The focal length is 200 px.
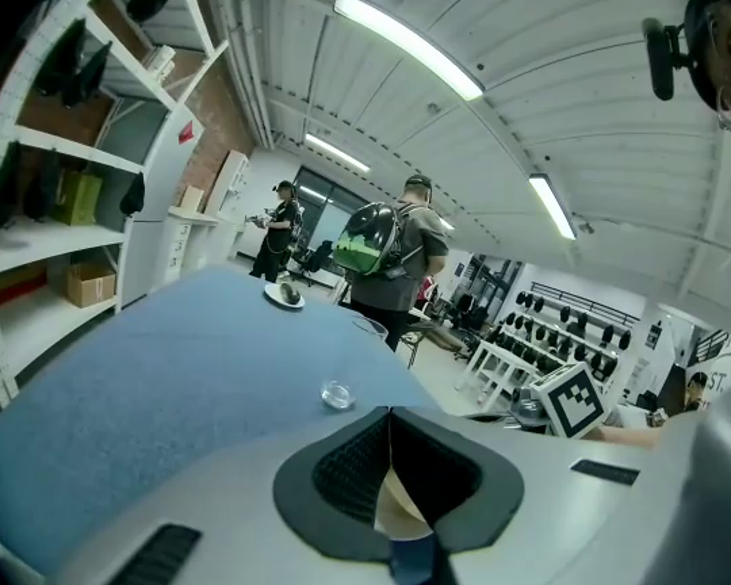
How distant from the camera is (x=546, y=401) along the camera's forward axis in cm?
13.4

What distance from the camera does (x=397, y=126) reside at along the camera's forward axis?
2.383 metres

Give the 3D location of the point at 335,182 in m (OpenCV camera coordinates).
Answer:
(-0.775, -2.707, 4.733)

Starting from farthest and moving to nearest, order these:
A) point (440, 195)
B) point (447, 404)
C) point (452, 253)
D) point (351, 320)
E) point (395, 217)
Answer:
point (452, 253) > point (440, 195) > point (447, 404) > point (395, 217) > point (351, 320)

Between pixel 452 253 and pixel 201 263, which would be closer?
pixel 201 263

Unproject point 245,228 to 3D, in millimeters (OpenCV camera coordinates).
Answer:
(-2745, -1487, 4320)

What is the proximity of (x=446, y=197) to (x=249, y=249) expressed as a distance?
4501 millimetres

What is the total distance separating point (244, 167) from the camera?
3229 millimetres

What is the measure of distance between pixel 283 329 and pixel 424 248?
2.918ft

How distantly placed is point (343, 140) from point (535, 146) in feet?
9.807

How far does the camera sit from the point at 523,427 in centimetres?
14.3

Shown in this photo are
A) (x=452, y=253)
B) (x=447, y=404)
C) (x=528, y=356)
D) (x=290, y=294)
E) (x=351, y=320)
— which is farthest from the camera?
(x=452, y=253)

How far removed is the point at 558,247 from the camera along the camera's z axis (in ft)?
8.959

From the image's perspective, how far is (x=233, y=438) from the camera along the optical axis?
0.159 m

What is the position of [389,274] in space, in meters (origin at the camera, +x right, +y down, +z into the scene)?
(0.121, -0.096, 1.048)

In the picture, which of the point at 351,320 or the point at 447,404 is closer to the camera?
the point at 351,320

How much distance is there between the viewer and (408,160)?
3.123m

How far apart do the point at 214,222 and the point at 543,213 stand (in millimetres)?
4746

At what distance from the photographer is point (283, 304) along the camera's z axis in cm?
55.9

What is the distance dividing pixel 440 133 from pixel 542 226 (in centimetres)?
220.7

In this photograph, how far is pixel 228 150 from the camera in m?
2.793

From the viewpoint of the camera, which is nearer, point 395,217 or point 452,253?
point 395,217

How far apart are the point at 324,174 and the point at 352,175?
688 mm
